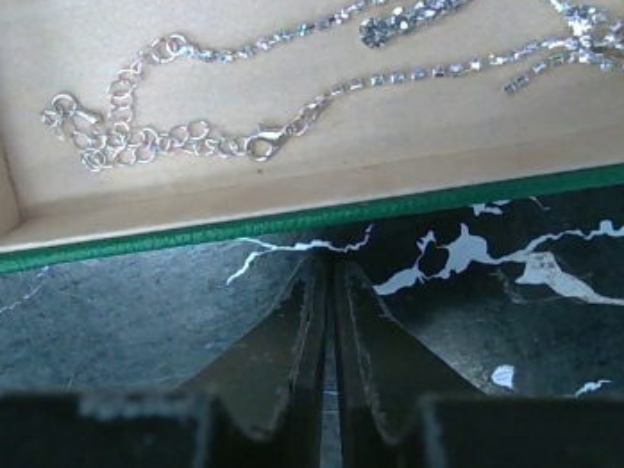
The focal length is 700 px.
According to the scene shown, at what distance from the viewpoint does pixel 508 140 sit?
141 mm

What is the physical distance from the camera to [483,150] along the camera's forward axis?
14.0 cm

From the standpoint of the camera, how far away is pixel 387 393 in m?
0.08

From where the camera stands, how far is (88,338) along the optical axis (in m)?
0.16

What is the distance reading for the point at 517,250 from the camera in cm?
14.8

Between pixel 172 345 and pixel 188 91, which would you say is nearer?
pixel 188 91

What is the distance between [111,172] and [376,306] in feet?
0.21

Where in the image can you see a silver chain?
[383,56]

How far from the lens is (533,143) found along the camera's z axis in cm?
13.9

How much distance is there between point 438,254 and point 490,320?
19 millimetres

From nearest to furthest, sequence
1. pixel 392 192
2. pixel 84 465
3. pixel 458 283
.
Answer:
pixel 84 465 < pixel 392 192 < pixel 458 283

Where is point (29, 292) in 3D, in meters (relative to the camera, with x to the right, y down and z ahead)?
(-0.063, 0.013, 0.160)

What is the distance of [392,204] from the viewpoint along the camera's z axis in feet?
0.42

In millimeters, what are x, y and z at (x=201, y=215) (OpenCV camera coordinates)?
(-21, -4, 135)

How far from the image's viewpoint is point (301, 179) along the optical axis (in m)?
0.14

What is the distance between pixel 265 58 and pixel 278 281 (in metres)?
0.05

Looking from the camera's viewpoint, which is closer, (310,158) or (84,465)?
(84,465)

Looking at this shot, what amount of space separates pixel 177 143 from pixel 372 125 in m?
0.04
